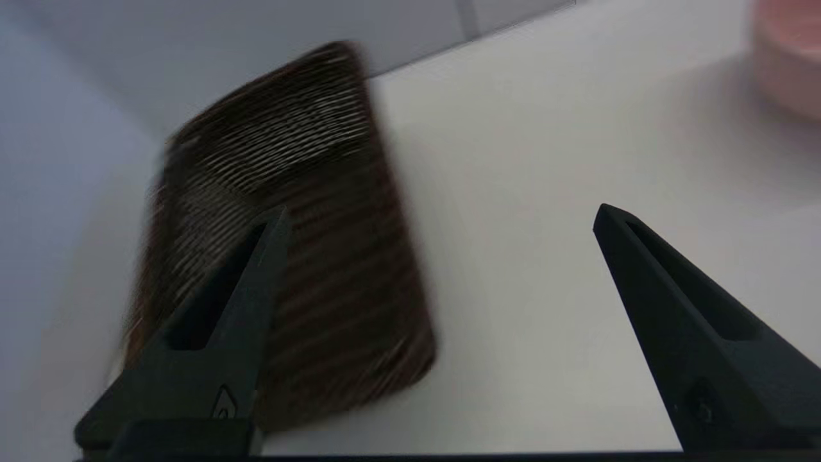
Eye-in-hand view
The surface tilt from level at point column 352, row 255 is 1°.
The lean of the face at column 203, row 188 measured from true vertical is 12°.
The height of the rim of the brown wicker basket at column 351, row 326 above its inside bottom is 3.9 in.
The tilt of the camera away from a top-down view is 39°.
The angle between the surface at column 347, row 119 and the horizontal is 81°.
